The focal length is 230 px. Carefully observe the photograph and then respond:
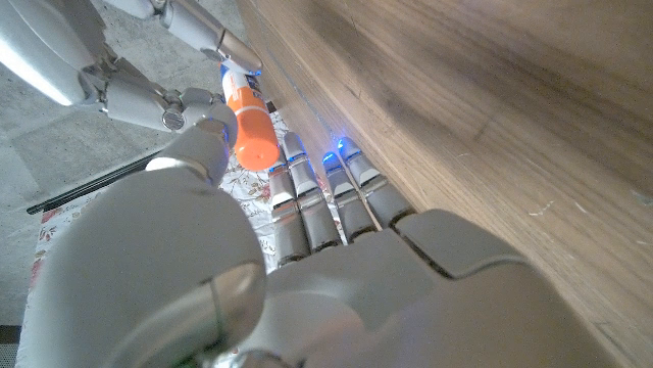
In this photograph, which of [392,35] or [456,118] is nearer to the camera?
[456,118]

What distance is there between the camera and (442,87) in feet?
0.56

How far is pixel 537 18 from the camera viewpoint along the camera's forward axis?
108mm

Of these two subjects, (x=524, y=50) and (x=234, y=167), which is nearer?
(x=524, y=50)

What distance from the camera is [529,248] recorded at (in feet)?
0.53

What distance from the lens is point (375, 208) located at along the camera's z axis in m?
0.12

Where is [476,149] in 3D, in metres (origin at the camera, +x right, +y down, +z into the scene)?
(0.113, -0.026, 0.166)

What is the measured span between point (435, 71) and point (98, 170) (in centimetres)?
106.6

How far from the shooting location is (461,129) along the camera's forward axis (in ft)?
0.56

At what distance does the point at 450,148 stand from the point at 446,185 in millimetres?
37

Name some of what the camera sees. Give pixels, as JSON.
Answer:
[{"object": "orange glue stick", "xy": [251, 127]}]

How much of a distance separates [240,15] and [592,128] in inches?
32.86

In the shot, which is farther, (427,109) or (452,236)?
(427,109)

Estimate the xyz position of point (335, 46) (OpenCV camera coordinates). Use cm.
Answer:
(1.7, -16.0, 28.0)

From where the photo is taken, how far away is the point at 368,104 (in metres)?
0.27

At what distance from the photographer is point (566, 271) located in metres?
0.15

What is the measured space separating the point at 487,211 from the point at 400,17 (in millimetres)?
154

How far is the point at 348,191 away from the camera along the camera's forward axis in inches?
5.18
